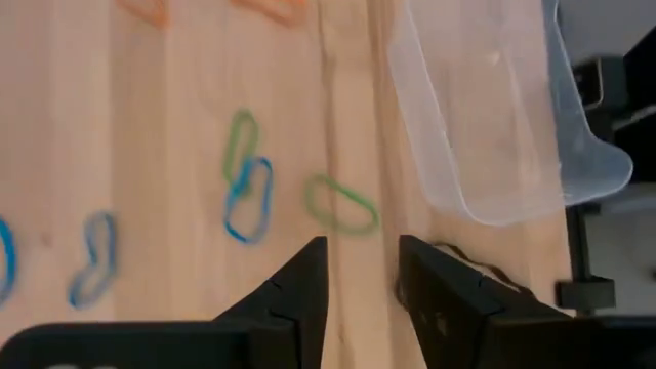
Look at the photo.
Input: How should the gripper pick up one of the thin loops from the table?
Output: Pinch one side gently.
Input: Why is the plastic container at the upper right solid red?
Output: It isn't red; the container is clear and see-through.
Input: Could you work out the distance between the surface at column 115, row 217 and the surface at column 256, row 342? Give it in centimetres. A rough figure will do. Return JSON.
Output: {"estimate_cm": 29}
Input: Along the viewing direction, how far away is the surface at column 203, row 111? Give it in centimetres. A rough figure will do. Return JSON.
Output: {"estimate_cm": 29}
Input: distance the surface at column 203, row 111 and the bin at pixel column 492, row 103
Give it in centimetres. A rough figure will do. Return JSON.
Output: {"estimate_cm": 27}
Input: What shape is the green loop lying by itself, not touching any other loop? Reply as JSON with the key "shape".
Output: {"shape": "elongated oval"}
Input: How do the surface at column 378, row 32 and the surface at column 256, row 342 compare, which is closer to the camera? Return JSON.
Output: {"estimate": "surface at column 256, row 342"}
